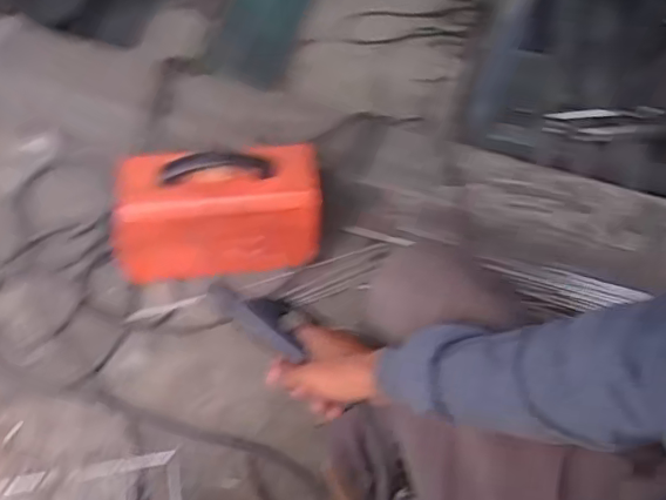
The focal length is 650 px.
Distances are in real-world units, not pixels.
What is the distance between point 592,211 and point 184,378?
2.476ft

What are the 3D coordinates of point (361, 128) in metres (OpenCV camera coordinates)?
(0.054, -0.228, 1.228)

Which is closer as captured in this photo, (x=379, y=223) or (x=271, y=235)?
(x=271, y=235)

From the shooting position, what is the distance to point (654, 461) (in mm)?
518

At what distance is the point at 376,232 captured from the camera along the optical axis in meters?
1.234

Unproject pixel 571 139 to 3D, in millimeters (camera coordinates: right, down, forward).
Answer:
(520, -241, 1423)

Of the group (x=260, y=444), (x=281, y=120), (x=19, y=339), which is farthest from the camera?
(x=281, y=120)

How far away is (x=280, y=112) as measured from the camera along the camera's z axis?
50.15 inches

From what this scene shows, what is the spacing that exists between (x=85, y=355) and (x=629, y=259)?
947mm

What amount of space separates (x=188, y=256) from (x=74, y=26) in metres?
1.248

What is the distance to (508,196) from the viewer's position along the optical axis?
3.859 feet

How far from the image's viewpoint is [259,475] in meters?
1.008

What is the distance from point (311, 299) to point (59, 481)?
23.80 inches

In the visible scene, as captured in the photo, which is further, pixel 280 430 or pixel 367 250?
pixel 367 250

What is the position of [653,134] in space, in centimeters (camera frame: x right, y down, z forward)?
(69.8, -25.1, 142.3)

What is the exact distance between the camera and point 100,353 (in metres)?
1.084

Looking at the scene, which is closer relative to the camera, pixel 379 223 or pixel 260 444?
pixel 260 444

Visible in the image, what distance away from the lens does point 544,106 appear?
56.69 inches

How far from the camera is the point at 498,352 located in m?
0.535

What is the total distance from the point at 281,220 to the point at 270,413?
1.019 feet

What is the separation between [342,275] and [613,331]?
28.86 inches

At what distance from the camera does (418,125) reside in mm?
1320

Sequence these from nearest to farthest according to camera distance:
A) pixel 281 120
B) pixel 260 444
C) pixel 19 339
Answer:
pixel 260 444, pixel 19 339, pixel 281 120
